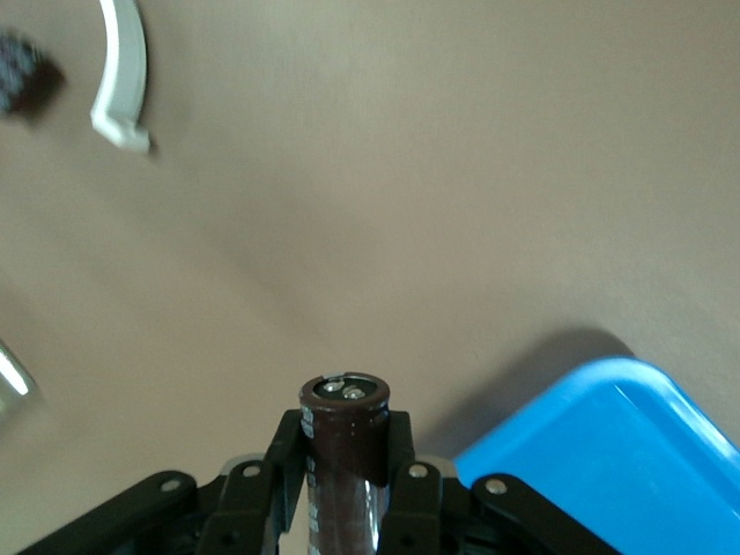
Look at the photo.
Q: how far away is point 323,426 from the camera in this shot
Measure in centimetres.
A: 13.3
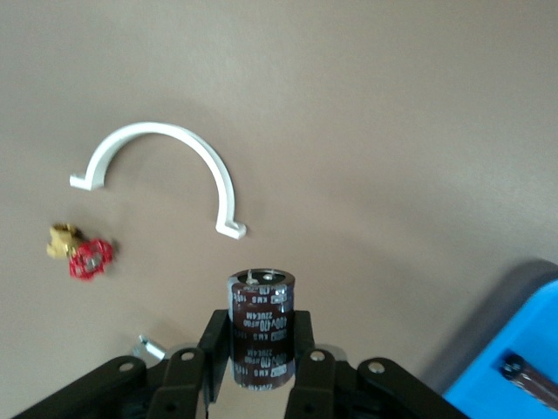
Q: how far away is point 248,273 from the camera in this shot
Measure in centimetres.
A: 15.5
